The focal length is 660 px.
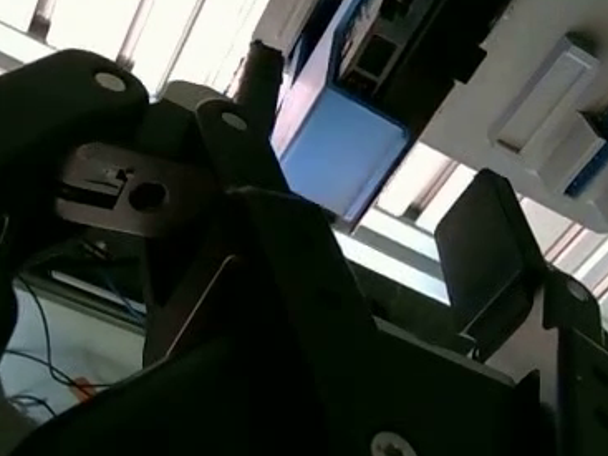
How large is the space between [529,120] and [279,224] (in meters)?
0.231

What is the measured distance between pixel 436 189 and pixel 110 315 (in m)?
1.110

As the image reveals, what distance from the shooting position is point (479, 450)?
7.7 centimetres

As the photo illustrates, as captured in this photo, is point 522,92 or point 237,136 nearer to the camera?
point 237,136

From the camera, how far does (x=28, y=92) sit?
0.304ft

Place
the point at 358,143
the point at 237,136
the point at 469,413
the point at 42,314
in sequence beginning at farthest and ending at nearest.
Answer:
1. the point at 42,314
2. the point at 358,143
3. the point at 237,136
4. the point at 469,413

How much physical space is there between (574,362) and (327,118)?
7.1cm

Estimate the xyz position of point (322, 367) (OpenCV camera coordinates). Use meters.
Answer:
(0.002, 0.015, 0.070)

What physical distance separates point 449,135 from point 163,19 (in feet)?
0.458

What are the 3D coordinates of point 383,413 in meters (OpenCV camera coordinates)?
(0.008, 0.019, 0.068)

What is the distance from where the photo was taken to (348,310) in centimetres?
7.9

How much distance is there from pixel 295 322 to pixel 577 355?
4.4 centimetres

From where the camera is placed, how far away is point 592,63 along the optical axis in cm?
26.7

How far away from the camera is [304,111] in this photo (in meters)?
0.143

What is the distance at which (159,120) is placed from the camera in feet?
0.352

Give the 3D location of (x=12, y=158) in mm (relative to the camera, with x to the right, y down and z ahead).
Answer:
(-36, -9, 82)

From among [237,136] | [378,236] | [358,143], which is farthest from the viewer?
[378,236]

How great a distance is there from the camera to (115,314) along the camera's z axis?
1330mm

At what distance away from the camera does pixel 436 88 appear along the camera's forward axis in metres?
0.136

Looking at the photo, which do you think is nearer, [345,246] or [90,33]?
[90,33]

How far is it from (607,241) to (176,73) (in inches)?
9.28

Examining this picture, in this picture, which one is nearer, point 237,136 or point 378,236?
point 237,136

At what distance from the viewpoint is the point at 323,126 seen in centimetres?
13.9
